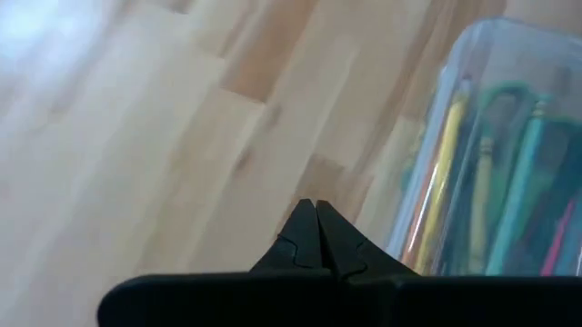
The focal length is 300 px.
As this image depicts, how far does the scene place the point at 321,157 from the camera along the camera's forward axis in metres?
0.197

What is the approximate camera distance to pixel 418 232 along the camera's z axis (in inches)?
7.11

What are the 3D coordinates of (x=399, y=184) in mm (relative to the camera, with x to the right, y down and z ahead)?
(69, 12, 191)

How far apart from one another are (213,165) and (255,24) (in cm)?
11.4

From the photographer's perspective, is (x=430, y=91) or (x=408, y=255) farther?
(x=430, y=91)

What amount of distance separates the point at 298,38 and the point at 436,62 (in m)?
0.103

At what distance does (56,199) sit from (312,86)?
0.622 ft

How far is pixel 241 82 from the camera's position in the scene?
0.212 metres

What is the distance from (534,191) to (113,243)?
0.880 feet

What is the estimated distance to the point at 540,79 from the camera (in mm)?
207

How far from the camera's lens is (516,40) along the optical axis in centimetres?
21.5

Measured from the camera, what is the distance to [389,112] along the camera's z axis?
0.204 meters

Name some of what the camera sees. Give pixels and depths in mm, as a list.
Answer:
- box (492, 144): 193 mm

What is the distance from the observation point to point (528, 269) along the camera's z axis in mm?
172

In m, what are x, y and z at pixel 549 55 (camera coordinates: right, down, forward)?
(0.187, -0.080, 0.212)

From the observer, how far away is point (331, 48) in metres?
0.217

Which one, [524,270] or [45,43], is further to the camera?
[45,43]

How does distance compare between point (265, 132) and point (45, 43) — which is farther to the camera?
point (45, 43)
